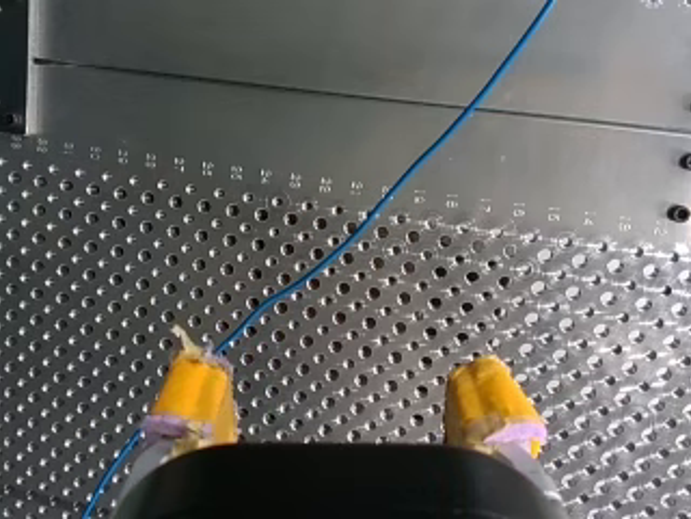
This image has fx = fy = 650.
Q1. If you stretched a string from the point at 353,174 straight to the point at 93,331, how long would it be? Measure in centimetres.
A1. Going straight from the point at 353,174 to the point at 93,331 covers 21.7 centimetres.

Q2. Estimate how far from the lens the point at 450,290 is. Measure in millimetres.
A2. The camera is separated from the point at 450,290 by 409 millimetres.

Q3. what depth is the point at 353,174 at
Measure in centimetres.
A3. Relative to the camera, the point at 353,174 sits at a depth of 40.8 centimetres.

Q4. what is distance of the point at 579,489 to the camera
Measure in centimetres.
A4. In this image, the depth of the point at 579,489 is roughly 41.3 centimetres.

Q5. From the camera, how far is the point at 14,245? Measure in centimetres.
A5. From the viewpoint of this photo, the point at 14,245 is 45.9 centimetres away.

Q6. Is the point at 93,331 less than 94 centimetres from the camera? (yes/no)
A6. yes

